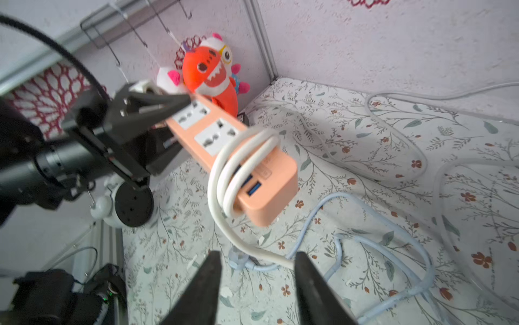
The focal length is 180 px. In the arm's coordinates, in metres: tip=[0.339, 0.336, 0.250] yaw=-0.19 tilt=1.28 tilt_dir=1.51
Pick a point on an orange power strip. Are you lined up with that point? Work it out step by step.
Orange power strip: pixel (202, 126)
Spot straight below the gripper: (323, 322)
Gap right in the picture ≈ -0.048 m
Gap up in the picture ≈ 0.109 m
Picture right, in the arm's axes = (cos(yaw), sin(yaw)) = (cos(-0.19), sin(-0.19)) = (0.982, -0.189)
Picture up, in the arm's axes = (-sin(yaw), cos(yaw)) = (0.189, 0.982)
Move = gap right · picture right + gap up · picture up = -0.048 · (0.982, -0.189) + 0.109 · (0.189, 0.982) = (-0.027, 0.116) m
Target = tip + move = (0.339, 0.336) + (-0.027, 0.116) = (0.312, 0.452) m
Length of the move = √((-0.027)² + 0.116²) = 0.119 m
Lined up (within 0.02 m)? 0.119 ≥ 0.02, so no
